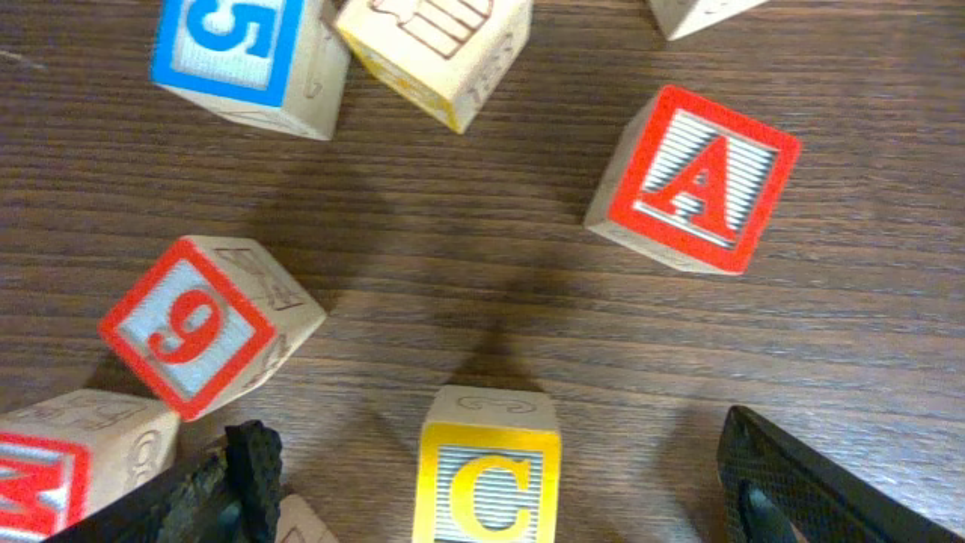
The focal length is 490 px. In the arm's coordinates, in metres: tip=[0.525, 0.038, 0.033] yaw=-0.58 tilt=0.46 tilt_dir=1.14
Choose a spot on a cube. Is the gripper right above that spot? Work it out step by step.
Cube: at (490, 445)
Spot straight below the gripper: (480, 434)
Error right in the picture ~ 0.002 m
Error up in the picture ~ -0.002 m
Picture right, in the arm's axes = (cos(yaw), sin(yaw)) = (cos(-0.58), sin(-0.58)) = (0.836, -0.548)
Picture up, in the arm's axes = (-sin(yaw), cos(yaw)) = (0.548, 0.836)
Move = error right * picture right + error up * picture up = 0.002 * (0.836, -0.548) + (-0.002) * (0.548, 0.836) = (0.001, -0.003) m
New position = tip + move = (0.525, 0.038) + (0.001, -0.003) = (0.526, 0.035) m
Distance to move = sqrt(0.001**2 + (-0.003)**2) = 0.003 m
Lined up (within 0.02 m)? 0.003 < 0.02, so yes
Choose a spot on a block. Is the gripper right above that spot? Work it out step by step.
Block: at (216, 315)
Spot straight below the gripper: (480, 434)
Error right in the picture ~ -0.057 m
Error up in the picture ~ 0.023 m
Picture right, in the arm's axes = (cos(yaw), sin(yaw)) = (cos(-0.58), sin(-0.58)) = (0.836, -0.548)
Picture up, in the arm's axes = (-sin(yaw), cos(yaw)) = (0.548, 0.836)
Move = error right * picture right + error up * picture up = -0.057 * (0.836, -0.548) + 0.023 * (0.548, 0.836) = (-0.035, 0.050) m
New position = tip + move = (0.525, 0.038) + (-0.035, 0.050) = (0.490, 0.088) m
Distance to move = sqrt((-0.035)**2 + 0.050**2) = 0.061 m
Lined up (within 0.02 m)? 0.061 >= 0.02, so no
